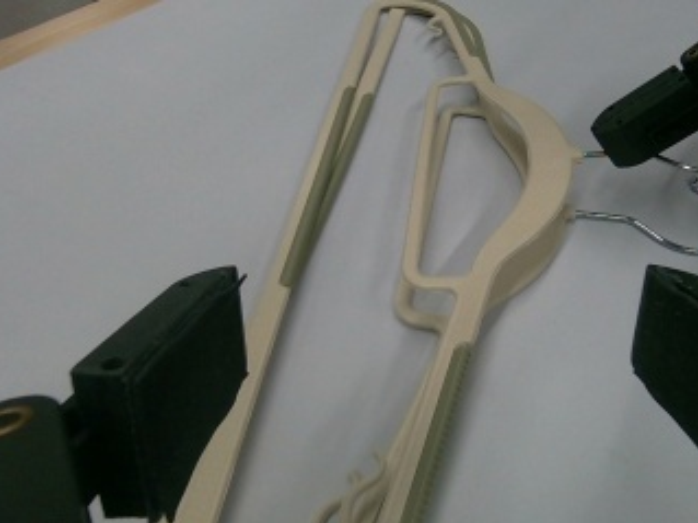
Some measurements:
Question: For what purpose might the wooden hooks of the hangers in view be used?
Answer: The hooks are metal, not wooden.

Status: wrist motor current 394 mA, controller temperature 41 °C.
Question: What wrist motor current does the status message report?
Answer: The reported wrist motor current is 394 mA.

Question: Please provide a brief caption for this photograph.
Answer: Clothes hangers lying on a pale surface

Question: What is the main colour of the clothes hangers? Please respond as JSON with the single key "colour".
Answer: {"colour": "beige"}

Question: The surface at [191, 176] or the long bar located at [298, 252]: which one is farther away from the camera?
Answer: the surface at [191, 176]

